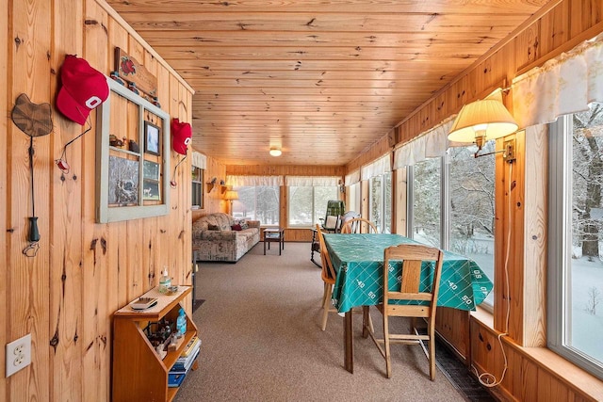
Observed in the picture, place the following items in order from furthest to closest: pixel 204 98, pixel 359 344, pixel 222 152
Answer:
pixel 222 152 > pixel 204 98 > pixel 359 344

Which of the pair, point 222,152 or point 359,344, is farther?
point 222,152

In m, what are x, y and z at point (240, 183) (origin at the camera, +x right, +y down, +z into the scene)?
(-1.81, -0.53, 7.45)

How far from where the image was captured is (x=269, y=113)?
3045 millimetres

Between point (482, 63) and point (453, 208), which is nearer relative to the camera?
point (482, 63)

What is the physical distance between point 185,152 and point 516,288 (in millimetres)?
2421

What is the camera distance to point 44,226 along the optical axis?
958mm

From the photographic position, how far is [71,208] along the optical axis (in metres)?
1.07

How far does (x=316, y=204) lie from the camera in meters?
7.74

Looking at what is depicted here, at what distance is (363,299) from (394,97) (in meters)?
1.99

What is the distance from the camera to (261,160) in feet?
21.9

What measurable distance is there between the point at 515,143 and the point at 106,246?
2.39 m

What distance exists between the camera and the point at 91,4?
119 centimetres

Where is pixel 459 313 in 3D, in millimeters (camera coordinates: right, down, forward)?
(1276, 907, 2025)

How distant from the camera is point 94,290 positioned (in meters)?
1.19

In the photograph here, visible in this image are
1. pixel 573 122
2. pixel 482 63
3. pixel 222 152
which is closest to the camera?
pixel 573 122

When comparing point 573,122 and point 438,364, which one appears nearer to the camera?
point 573,122

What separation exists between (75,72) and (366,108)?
2552 millimetres

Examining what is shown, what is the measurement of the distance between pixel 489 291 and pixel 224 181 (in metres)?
6.74

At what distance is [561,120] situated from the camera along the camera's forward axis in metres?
1.40

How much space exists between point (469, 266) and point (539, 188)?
2.17 feet

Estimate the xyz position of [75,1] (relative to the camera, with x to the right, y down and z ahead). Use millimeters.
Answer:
(-993, -879, 1103)

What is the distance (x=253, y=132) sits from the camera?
3.93 meters
